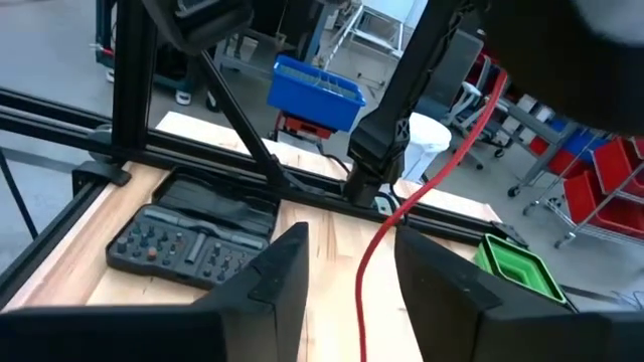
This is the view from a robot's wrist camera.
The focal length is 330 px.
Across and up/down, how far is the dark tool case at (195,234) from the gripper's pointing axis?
159 mm left / 132 mm down
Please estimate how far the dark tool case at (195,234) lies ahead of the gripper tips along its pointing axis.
about 233 mm
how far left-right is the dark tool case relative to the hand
159 mm left
